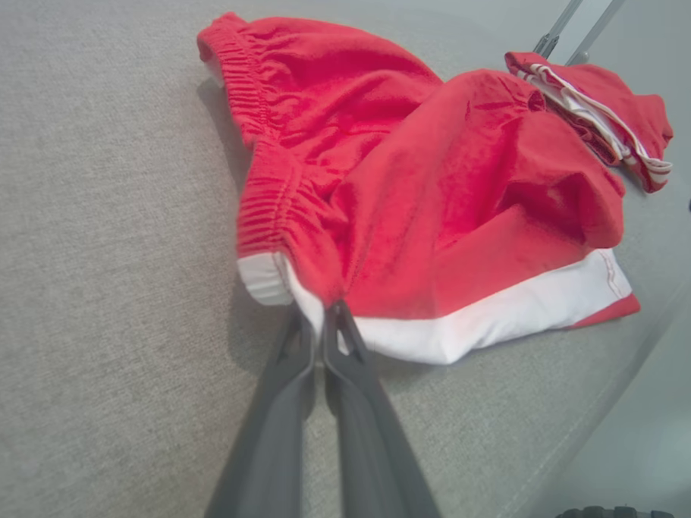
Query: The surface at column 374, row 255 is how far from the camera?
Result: 0.136 meters
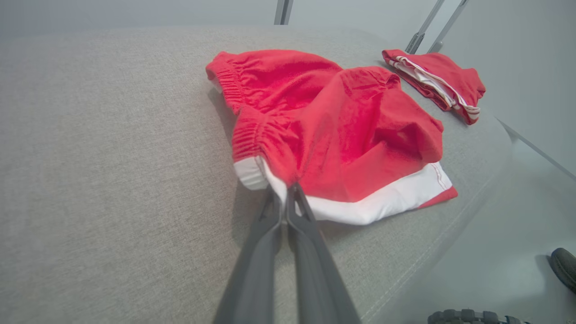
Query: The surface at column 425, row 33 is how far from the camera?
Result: 1.185 meters
